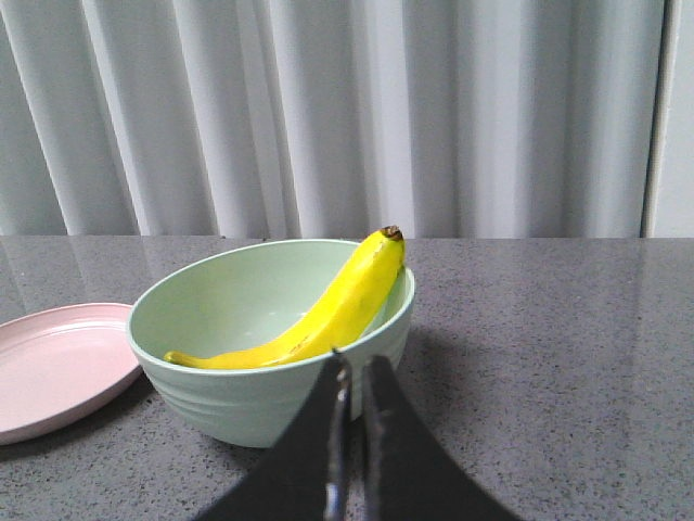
Operator: Using depth, how far is the spot at [46, 119] from the spot at [382, 172]? Reply in plain English.
Robot: Close to 500 mm.
Operator: quick check: the bowl located at [260, 373] or the spot at [407, 406] closer to cam? Reply in plain English.
Robot: Should be the spot at [407, 406].
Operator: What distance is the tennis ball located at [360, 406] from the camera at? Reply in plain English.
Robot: There isn't a tennis ball in this view.
